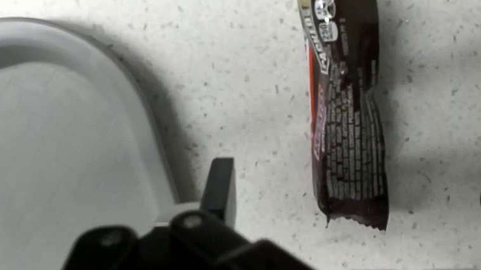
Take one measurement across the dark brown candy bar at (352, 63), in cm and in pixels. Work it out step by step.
Real span ≈ 2.8 cm
Opposite edges: (309, 67), (379, 61)
Span in pixels = √((379 - 309)² + (67 - 61)²) = 70 px
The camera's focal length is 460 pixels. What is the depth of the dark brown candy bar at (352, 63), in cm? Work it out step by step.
Depth = focal length × real span / span in pixels = 460 × 2.8 / 70 = 18.4 cm
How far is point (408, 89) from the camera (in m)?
0.210
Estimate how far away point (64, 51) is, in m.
0.194
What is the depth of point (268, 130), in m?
0.217
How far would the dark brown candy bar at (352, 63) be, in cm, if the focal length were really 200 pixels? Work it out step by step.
Depth = focal length × real span / span in pixels = 200 × 2.8 / 70 = 8.0 cm
